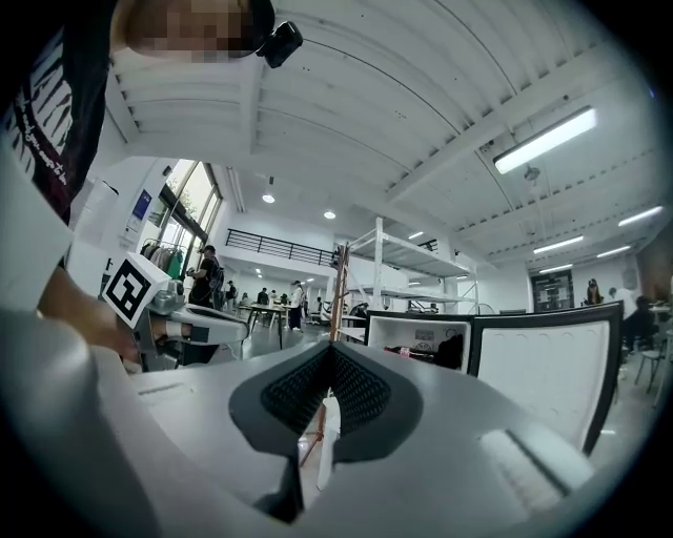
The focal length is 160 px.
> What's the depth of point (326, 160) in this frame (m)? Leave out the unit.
1.75
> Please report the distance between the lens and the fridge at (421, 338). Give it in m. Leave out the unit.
0.65
